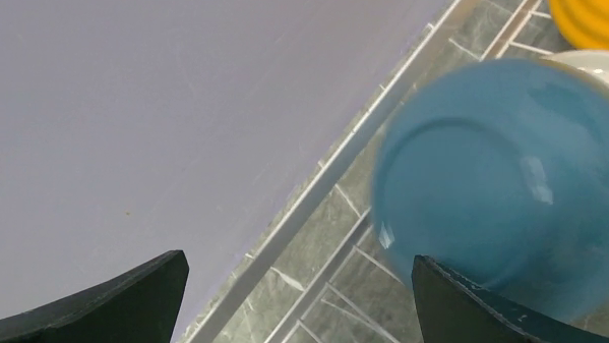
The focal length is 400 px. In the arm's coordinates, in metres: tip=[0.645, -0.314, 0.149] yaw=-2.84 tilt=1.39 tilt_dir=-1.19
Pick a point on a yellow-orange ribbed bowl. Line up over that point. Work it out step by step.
Yellow-orange ribbed bowl: at (594, 1)
Going straight down, the gripper lands at: (380, 329)
Error right in the image ≈ 0.141 m
Error up in the image ≈ 0.141 m
Image right, in the arm's axes = (cos(yaw), sin(yaw)) = (cos(-2.84), sin(-2.84)) = (-0.955, -0.297)
Image up, in the arm's axes = (-sin(yaw), cos(yaw)) = (0.297, -0.955)
Move = error right × image right + error up × image up = 0.141 × (-0.955, -0.297) + 0.141 × (0.297, -0.955) = (-0.093, -0.177) m
Target = tip + move = (0.645, -0.314) + (-0.093, -0.177) = (0.552, -0.491) m
Length of the move = √((-0.093)² + (-0.177)²) = 0.200 m
Lined up to begin with (within 0.02 m)? 0.200 ≥ 0.02, so no
